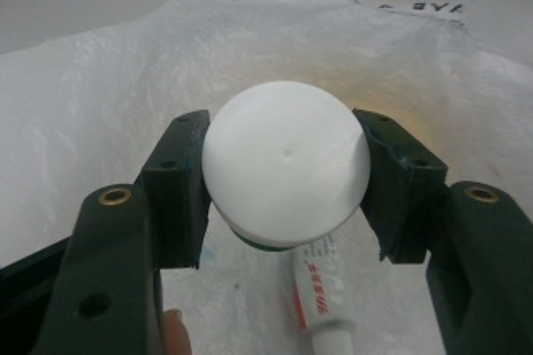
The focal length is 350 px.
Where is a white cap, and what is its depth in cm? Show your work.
Location: (331, 339)
Edge pixels: (312, 340), (351, 340)
Span in the image = 351 − 312 = 39 px
True span ≈ 1.4 cm
Distance = focal length × true span ÷ span in the image = 350 × 1.4 ÷ 39 = 12.6 cm
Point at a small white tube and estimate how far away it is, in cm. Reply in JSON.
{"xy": [325, 307], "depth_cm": 13.5}
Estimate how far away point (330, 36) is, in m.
0.27
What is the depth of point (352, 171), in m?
0.08
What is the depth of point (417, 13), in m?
0.29
